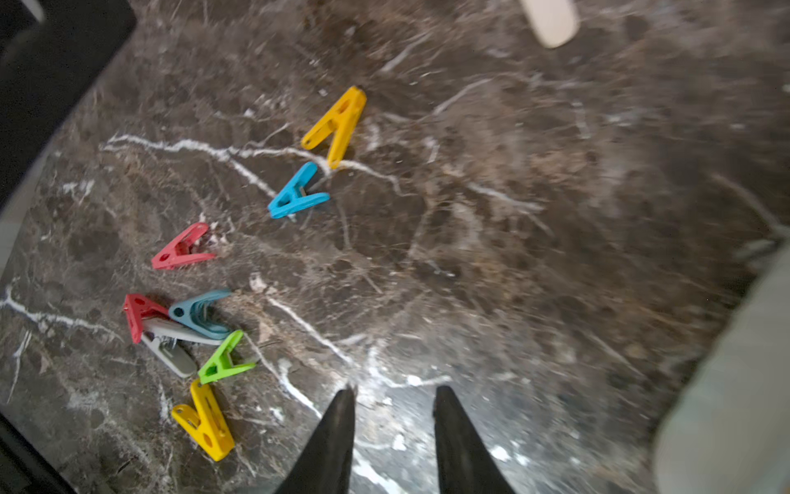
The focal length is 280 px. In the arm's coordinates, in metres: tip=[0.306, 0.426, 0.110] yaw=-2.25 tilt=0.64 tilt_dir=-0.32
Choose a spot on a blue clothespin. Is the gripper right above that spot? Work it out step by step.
Blue clothespin: pixel (292, 199)
Where the gripper would land: (429, 346)
Offset right in the picture: about -0.107 m
Offset up in the picture: about 0.099 m
Picture right, in the arm's axes = (cos(yaw), sin(yaw)) = (cos(-2.25), sin(-2.25)) = (-0.628, -0.778)
Picture up, in the arm's axes = (-sin(yaw), cos(yaw)) = (0.778, -0.628)
Move = offset right * picture right + offset up * picture up = -0.107 * (-0.628, -0.778) + 0.099 * (0.778, -0.628) = (0.144, 0.021) m
New position = tip + move = (0.306, 0.426) + (0.144, 0.021) = (0.450, 0.447) m
Length of the move = sqrt(0.144^2 + 0.021^2) = 0.146 m
Lined up (within 0.02 m)? 0.146 >= 0.02, so no
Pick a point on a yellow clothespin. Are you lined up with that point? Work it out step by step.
Yellow clothespin: pixel (204, 424)
Where the gripper would land: (429, 346)
Offset right in the picture: about -0.168 m
Offset up in the picture: about -0.061 m
Picture right, in the arm's axes = (cos(yaw), sin(yaw)) = (cos(-2.25), sin(-2.25)) = (-0.628, -0.778)
Picture up, in the arm's axes = (-sin(yaw), cos(yaw)) = (0.778, -0.628)
Move = offset right * picture right + offset up * picture up = -0.168 * (-0.628, -0.778) + (-0.061) * (0.778, -0.628) = (0.058, 0.169) m
New position = tip + move = (0.306, 0.426) + (0.058, 0.169) = (0.364, 0.595) m
Length of the move = sqrt(0.058^2 + 0.169^2) = 0.179 m
Lined up (within 0.02 m)? 0.179 >= 0.02, so no
